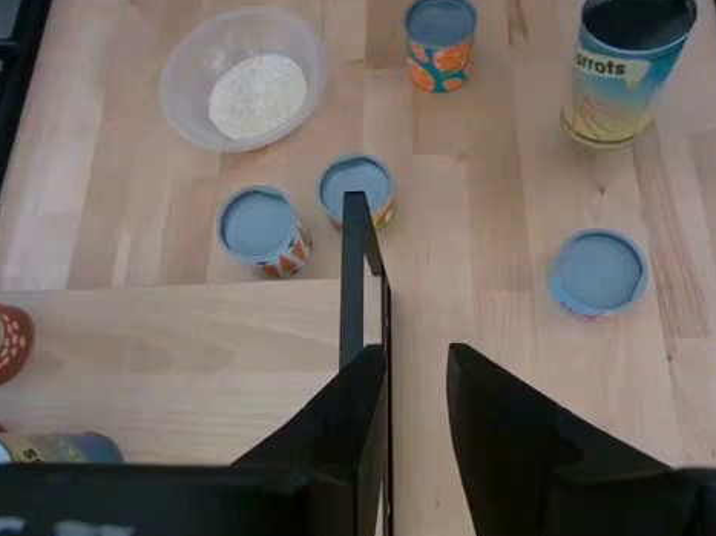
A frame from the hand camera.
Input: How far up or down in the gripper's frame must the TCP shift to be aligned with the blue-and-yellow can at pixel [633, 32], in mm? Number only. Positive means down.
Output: -94
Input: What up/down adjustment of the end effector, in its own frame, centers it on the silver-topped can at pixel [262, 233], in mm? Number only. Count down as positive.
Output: +47
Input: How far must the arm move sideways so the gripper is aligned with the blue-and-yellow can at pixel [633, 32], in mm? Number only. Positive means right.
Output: +159
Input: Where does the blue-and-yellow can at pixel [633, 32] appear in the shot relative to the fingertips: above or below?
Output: above
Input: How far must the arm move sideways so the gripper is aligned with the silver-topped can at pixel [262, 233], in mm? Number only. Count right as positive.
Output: -94
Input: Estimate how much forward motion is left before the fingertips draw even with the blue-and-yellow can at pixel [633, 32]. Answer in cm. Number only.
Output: 25.2
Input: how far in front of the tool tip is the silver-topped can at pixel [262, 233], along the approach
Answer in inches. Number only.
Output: 11.1
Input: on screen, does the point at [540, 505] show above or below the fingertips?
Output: below
